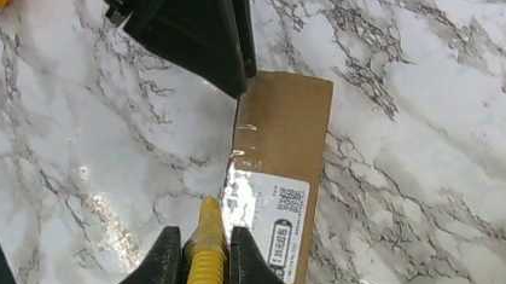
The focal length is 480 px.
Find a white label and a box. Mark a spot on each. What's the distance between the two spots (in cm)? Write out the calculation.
White label: pixel (265, 203), depth ≈ 34.9 cm
Box: pixel (283, 112), depth ≈ 36.3 cm
Gap in the image plane ≈ 7.0 cm
Depth gap = 36.3 - 34.9 = 1.4 cm
Total distance = √(gap in the image plane² + depth gap²) = √(7.0² + 1.4²) = 7.1 cm
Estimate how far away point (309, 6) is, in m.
0.460
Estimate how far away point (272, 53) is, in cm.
45.5
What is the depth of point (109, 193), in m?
0.449
